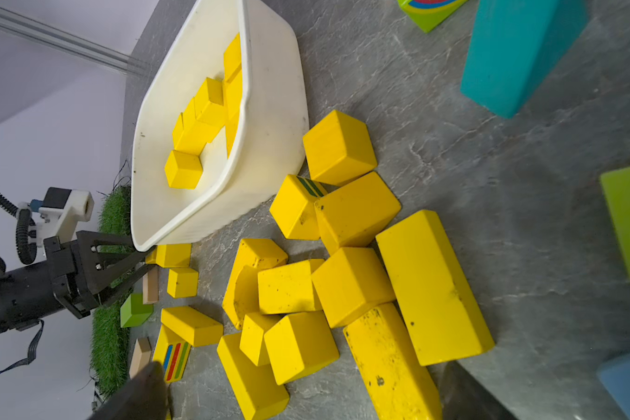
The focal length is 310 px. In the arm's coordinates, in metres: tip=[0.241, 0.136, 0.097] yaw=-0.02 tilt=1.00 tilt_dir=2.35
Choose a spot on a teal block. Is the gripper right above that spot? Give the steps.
Teal block: at (533, 13)
Going straight down, the gripper lands at: (420, 343)
Gap right in the picture ≈ 0.057 m
Gap up in the picture ≈ 0.115 m
Picture right, in the arm's axes = (cos(yaw), sin(yaw)) = (cos(-0.02), sin(-0.02)) = (1.000, -0.020)
Picture up, in the arm's axes = (-sin(yaw), cos(yaw)) = (0.020, 1.000)
Move = gap right × picture right + gap up × picture up = 0.057 × (1.000, -0.020) + 0.115 × (0.020, 1.000) = (0.059, 0.114) m
Target = tip + move = (0.241, 0.136) + (0.059, 0.114) = (0.300, 0.250) m
Distance to move = √(0.059² + 0.114²) = 0.128 m
Lined up (within 0.02 m)? 0.128 ≥ 0.02, so no
